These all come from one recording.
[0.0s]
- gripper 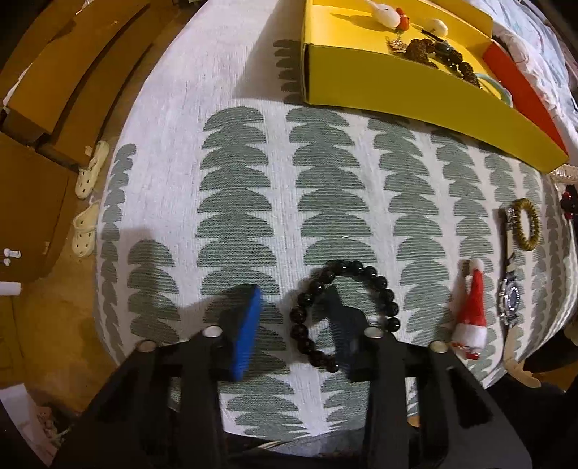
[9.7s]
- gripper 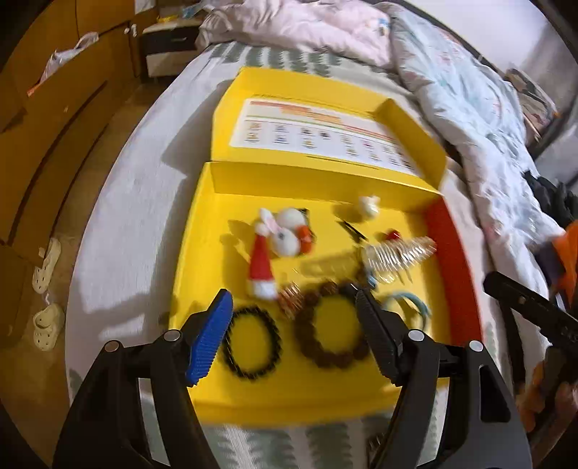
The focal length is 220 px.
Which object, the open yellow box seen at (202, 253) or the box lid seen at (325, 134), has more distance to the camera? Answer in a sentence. Comparing the box lid seen at (325, 134) and the open yellow box seen at (202, 253), the more distant object is the box lid.
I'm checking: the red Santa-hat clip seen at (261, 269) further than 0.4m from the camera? No.
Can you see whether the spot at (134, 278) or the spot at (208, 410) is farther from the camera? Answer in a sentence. In terms of distance to the camera, between the spot at (134, 278) and the spot at (208, 410) the larger belongs to the spot at (134, 278).
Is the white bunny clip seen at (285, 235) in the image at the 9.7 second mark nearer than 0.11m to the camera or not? No.
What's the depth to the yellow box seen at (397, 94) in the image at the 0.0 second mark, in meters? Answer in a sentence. The camera sees the yellow box seen at (397, 94) in the image at the 0.0 second mark at a depth of 0.119m.
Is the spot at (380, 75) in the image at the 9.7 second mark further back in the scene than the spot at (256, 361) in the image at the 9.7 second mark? Yes.
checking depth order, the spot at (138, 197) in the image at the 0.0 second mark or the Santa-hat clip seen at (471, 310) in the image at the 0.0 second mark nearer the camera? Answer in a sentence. Of the spot at (138, 197) in the image at the 0.0 second mark and the Santa-hat clip seen at (471, 310) in the image at the 0.0 second mark, the lower depth value goes to the Santa-hat clip seen at (471, 310) in the image at the 0.0 second mark.
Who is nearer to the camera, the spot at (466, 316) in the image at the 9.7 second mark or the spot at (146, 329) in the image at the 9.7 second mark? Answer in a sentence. Measured from the camera, the closer of the spot at (466, 316) in the image at the 9.7 second mark and the spot at (146, 329) in the image at the 9.7 second mark is the spot at (146, 329) in the image at the 9.7 second mark.
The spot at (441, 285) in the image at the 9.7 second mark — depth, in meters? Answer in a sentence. The spot at (441, 285) in the image at the 9.7 second mark is at a depth of 0.256m.
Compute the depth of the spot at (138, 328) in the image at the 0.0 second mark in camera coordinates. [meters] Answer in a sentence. The range from the camera to the spot at (138, 328) in the image at the 0.0 second mark is 0.114m.
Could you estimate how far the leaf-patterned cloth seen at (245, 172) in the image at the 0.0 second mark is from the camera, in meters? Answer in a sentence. The distance from the camera to the leaf-patterned cloth seen at (245, 172) in the image at the 0.0 second mark is 0.137m.
